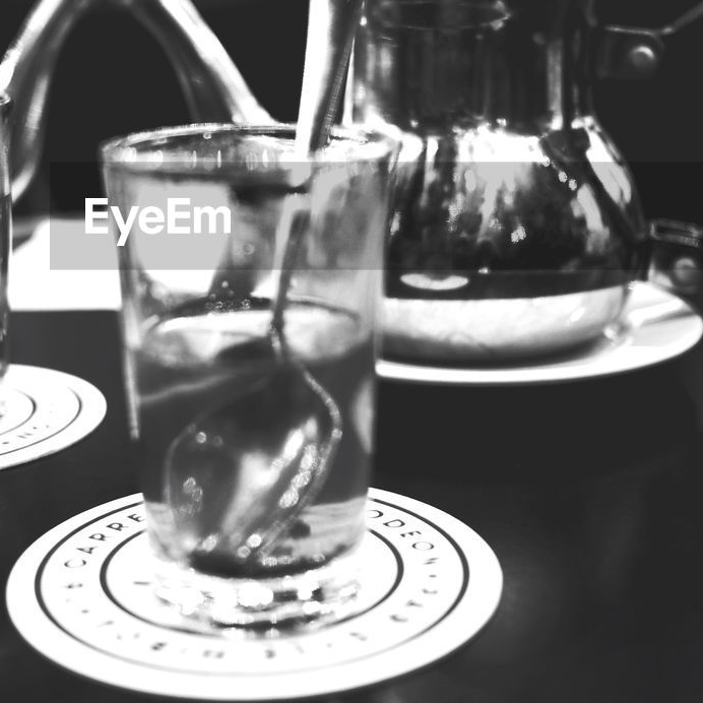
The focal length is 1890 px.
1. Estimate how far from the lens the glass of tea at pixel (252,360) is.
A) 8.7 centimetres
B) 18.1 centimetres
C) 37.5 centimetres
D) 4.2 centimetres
C
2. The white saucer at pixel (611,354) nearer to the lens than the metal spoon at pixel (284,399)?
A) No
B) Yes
A
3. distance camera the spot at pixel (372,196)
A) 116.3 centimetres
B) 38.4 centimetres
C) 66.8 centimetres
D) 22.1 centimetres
B
